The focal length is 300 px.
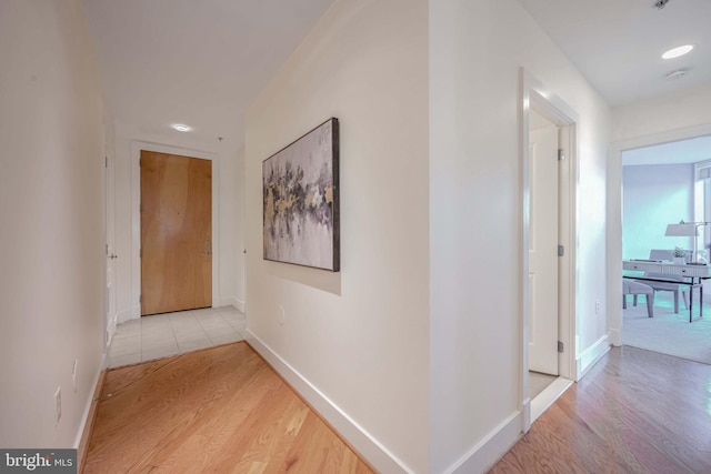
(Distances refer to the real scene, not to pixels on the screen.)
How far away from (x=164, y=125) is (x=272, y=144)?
207cm

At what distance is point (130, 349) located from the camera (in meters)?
2.96

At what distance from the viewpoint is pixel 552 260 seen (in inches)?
90.4

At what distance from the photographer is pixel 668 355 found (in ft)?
8.99

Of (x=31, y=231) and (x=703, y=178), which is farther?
(x=703, y=178)

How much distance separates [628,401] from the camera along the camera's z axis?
2.00 m

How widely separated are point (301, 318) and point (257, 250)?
1.05m

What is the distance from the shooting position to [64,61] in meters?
1.35

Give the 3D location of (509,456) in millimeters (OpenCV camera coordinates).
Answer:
(778, 1113, 1495)

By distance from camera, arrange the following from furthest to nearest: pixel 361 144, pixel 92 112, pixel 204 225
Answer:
pixel 204 225 > pixel 92 112 > pixel 361 144

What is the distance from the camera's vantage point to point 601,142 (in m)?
2.78

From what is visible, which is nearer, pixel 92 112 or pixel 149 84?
pixel 92 112

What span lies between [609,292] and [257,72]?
3.91m

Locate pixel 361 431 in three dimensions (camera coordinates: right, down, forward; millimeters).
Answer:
(31, 986, 1499)

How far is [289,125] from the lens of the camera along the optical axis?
2221 millimetres

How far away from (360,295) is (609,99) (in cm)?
319

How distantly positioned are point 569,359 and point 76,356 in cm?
318

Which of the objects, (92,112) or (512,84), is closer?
(512,84)

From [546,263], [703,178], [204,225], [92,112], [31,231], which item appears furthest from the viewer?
[703,178]

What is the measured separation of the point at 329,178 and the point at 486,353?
1.22 metres

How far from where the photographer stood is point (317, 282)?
1.89 m

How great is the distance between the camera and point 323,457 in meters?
1.49

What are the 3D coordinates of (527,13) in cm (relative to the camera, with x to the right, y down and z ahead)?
(99, -129, 171)
